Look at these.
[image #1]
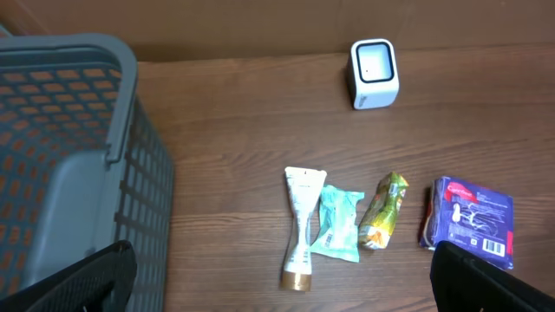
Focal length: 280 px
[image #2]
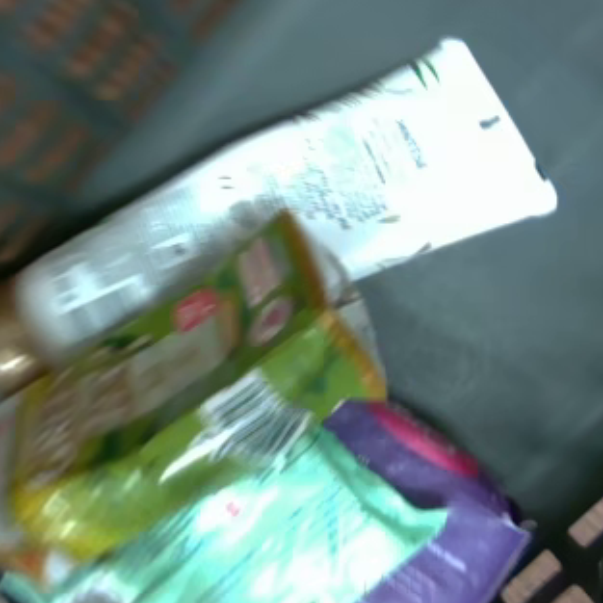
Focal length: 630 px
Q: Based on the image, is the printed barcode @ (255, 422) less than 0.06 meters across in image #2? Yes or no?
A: yes
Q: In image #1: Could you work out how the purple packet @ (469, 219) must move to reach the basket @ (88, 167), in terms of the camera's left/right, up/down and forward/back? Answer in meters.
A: left by 0.690 meters, then up by 0.082 meters, then forward by 0.089 meters
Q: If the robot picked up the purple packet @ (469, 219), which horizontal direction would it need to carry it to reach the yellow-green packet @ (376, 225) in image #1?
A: left
